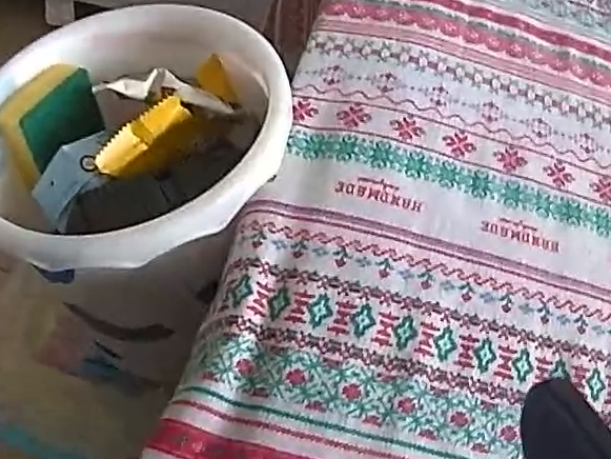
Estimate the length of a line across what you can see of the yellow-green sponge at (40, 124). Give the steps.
Actual span ≈ 6.5 cm
Edges: (6, 153), (90, 83)
Span in pixels = √((90 - 6)² + (153 - 83)²) = 109 px
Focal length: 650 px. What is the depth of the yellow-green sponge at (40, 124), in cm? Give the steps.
Depth = focal length × actual span / span in pixels = 650 × 6.5 / 109 = 38.8 cm
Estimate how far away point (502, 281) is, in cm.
26.9
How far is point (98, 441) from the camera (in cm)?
40.6
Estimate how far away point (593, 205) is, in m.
0.298
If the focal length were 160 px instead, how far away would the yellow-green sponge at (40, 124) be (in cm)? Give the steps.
Depth = focal length × actual span / span in pixels = 160 × 6.5 / 109 = 9.5 cm
